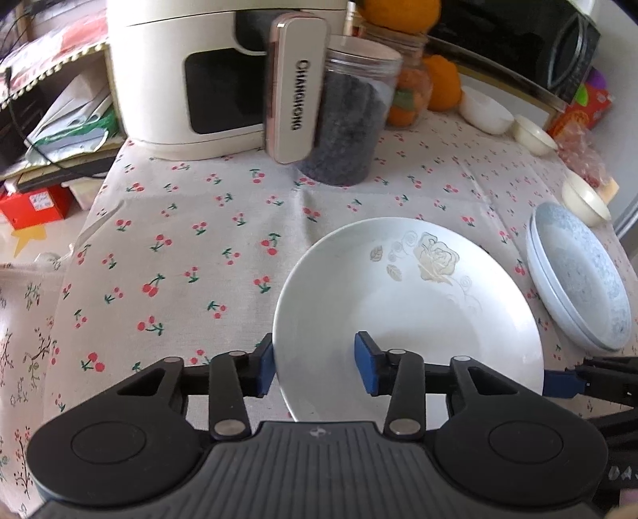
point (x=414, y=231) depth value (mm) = 176
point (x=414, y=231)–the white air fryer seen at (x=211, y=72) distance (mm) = 172
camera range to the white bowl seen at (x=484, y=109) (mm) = 326
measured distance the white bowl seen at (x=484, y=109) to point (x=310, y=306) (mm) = 388
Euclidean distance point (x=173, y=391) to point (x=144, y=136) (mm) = 214
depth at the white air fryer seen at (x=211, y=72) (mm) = 157
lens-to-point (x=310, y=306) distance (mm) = 149
